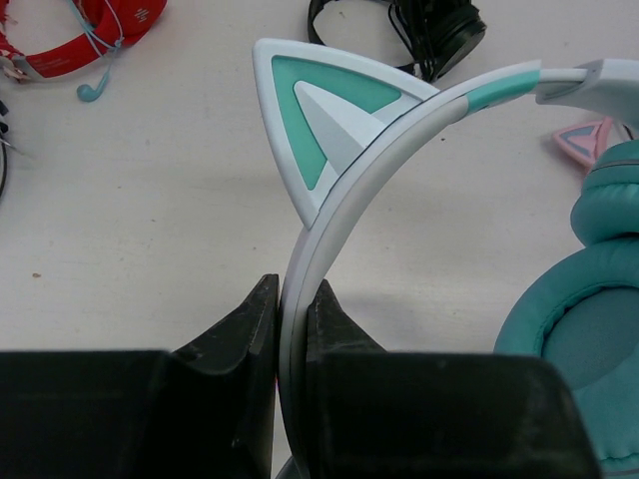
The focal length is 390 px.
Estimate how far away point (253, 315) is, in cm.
10.3
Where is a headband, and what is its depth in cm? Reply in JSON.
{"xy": [346, 117], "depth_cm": 10.8}
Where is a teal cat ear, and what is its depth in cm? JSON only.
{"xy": [329, 100], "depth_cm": 10.7}
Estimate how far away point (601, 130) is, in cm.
38.3
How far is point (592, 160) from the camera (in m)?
0.376
